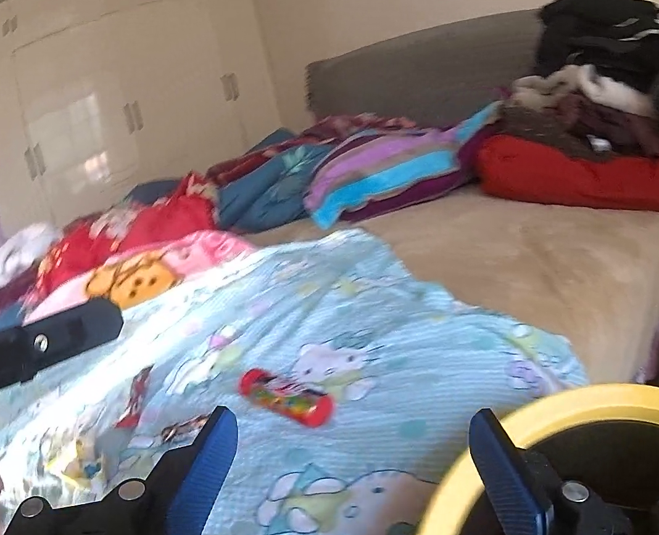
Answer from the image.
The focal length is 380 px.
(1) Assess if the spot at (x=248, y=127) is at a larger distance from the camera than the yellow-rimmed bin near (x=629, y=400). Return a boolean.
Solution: True
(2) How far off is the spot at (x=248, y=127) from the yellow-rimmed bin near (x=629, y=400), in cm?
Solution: 316.0
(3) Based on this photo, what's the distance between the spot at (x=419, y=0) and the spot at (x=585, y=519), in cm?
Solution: 220.8
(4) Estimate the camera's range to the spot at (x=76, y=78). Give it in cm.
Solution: 205.1
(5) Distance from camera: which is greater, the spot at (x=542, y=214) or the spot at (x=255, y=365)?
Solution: spot at (x=542, y=214)
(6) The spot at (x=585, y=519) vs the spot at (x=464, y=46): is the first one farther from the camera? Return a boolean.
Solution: False
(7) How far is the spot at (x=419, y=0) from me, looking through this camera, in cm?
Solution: 161.9
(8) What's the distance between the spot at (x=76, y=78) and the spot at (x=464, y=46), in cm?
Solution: 254.2
